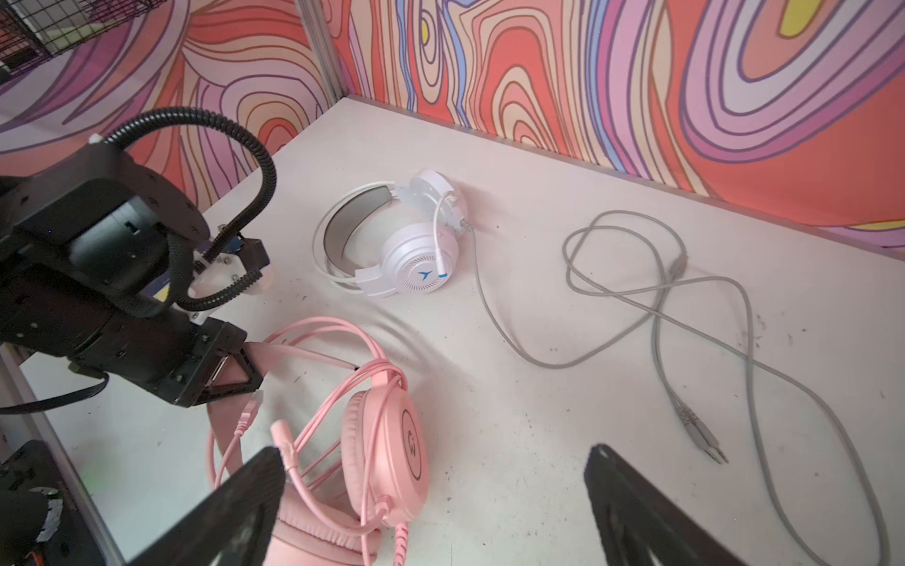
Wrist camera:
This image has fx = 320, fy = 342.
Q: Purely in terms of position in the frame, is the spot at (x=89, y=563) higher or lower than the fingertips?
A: Lower
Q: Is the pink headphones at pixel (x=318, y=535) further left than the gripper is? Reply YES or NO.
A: YES
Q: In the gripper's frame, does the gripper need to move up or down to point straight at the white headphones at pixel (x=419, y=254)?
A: Down
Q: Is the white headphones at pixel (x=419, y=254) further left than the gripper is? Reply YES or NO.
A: YES
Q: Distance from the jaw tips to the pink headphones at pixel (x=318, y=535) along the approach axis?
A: Roughly 0.058 meters
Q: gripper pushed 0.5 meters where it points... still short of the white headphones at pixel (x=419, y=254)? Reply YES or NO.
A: NO
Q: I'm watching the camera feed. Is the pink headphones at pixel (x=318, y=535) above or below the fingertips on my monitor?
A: Below
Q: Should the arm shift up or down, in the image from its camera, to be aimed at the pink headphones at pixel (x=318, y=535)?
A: Down
